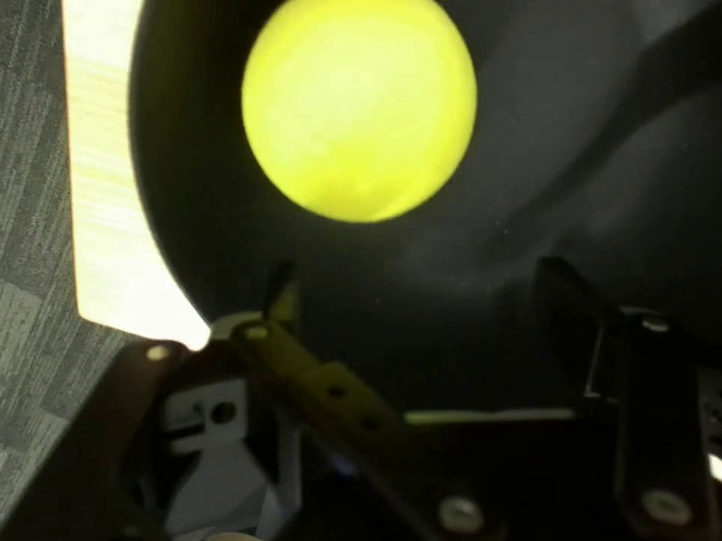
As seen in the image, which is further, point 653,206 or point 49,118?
point 49,118

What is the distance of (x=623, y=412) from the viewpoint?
0.293ft

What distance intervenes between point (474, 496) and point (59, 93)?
1240mm

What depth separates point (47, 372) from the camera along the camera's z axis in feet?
5.22

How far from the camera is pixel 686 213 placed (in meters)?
0.17

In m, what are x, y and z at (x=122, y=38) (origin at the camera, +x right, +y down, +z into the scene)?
(-0.075, -0.073, 0.171)

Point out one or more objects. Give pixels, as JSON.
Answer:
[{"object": "yellow ball", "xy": [358, 106]}]

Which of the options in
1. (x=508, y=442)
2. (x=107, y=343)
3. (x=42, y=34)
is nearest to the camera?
(x=508, y=442)

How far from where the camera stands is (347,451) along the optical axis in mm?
80

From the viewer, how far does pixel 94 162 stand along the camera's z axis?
7.85 inches

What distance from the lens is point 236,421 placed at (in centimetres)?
11.6

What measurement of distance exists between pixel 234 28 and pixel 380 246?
0.270 feet

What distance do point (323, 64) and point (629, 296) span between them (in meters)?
0.12

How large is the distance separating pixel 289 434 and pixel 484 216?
0.368ft

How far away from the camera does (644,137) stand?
6.48 inches

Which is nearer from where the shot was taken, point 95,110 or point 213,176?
point 213,176

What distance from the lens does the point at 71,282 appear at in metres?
1.37

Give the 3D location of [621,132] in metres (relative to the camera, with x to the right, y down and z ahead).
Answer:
(0.076, -0.040, 0.165)
